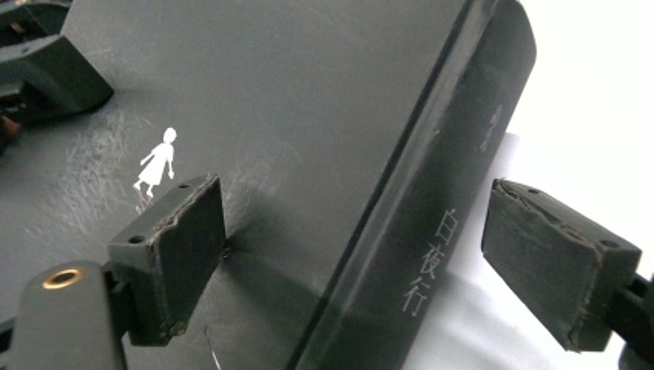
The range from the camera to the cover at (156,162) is 5.0 in.
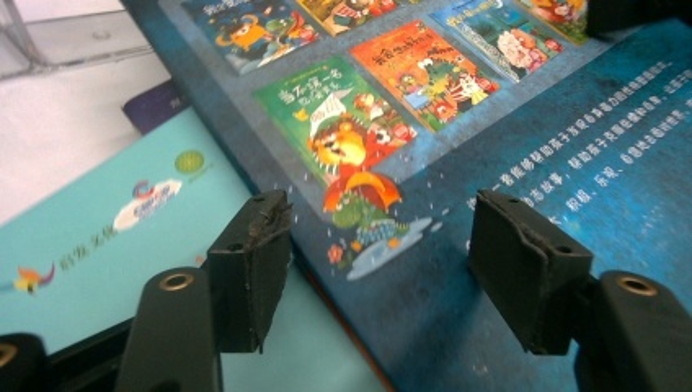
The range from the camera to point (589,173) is 4.4 in.
